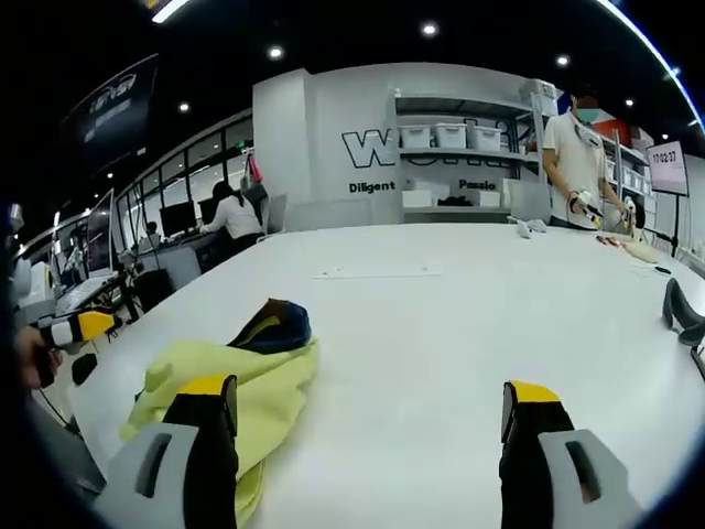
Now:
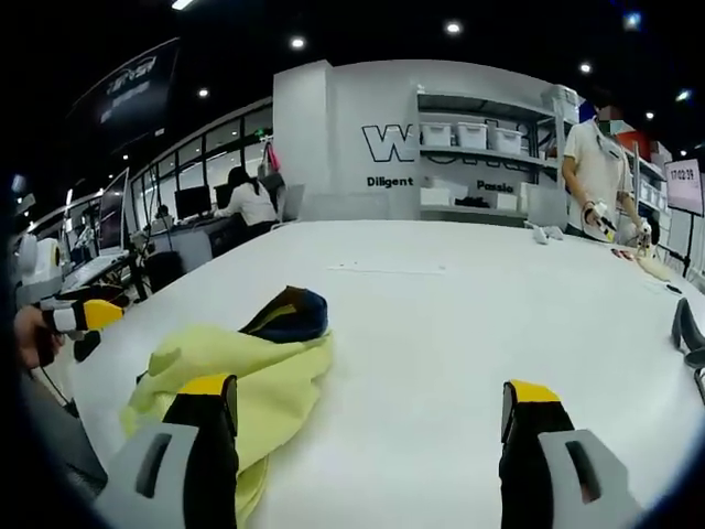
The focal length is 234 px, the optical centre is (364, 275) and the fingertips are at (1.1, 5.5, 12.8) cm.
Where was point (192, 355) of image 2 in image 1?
[184, 370]
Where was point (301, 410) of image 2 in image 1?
[288, 416]
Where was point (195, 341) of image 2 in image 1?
[187, 356]
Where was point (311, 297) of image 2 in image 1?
[292, 307]
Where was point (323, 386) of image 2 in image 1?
[309, 392]
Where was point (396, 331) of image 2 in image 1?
[379, 335]
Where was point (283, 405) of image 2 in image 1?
[273, 411]
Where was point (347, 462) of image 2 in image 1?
[335, 465]
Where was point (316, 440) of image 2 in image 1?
[304, 446]
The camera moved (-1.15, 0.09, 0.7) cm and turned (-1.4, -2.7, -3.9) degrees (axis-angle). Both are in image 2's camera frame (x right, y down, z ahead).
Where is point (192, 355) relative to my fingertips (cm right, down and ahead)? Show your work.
Same point in image 1: (184, 370)
Lens distortion: too large to triangulate
Depth by eye ≈ 17.0 cm
Right of the camera ≈ -16.6 cm
Down from the camera ≈ 7.7 cm
From the fingertips = (right, down, depth) − fingertips = (-16.6, 7.7, 17.0) − (1.1, 5.5, 12.8) = (-17.7, 2.2, 4.2) cm
Would the fingertips close on that exact spot? no
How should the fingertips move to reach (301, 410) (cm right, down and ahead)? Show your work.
Same point in image 1: (288, 416)
Lens distortion: too large to triangulate
Depth by eye ≈ 17.0 cm
Right of the camera ≈ -5.4 cm
Down from the camera ≈ 11.5 cm
From the fingertips = (right, down, depth) − fingertips = (-5.4, 11.5, 17.0) − (1.1, 5.5, 12.8) = (-6.5, 6.0, 4.2) cm
Would the fingertips close on that exact spot? no
